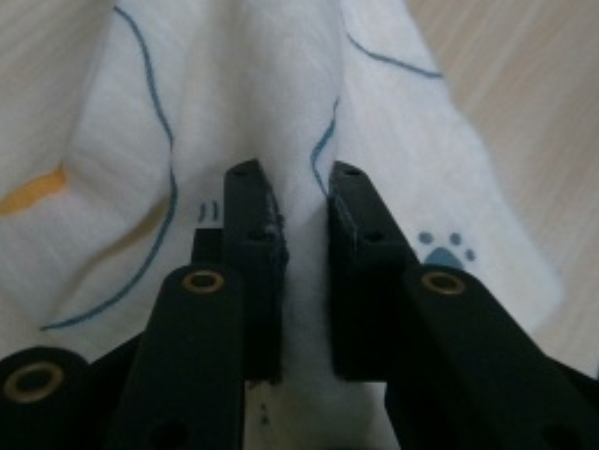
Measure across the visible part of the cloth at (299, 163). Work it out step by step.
Real size: about 12.3 cm
Opposite edges: (98, 53), (554, 303)
Apparent size = sqrt((554 - 98)^2 + (303 - 53)^2) = 520 px
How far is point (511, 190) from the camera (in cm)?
15.3
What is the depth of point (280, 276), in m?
0.082
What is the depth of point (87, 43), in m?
0.139
